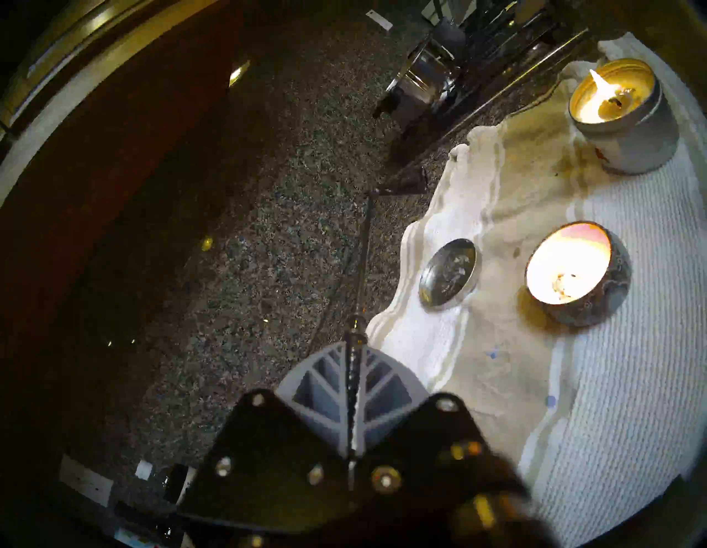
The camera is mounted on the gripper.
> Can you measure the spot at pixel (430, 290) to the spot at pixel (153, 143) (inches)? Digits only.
21.0
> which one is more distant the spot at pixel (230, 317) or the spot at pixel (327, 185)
spot at pixel (327, 185)
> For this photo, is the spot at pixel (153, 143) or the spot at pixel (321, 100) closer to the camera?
spot at pixel (153, 143)
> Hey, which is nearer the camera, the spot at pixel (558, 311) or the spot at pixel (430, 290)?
spot at pixel (558, 311)
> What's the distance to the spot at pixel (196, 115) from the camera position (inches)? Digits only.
20.4
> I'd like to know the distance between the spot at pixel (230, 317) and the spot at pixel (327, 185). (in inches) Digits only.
15.0
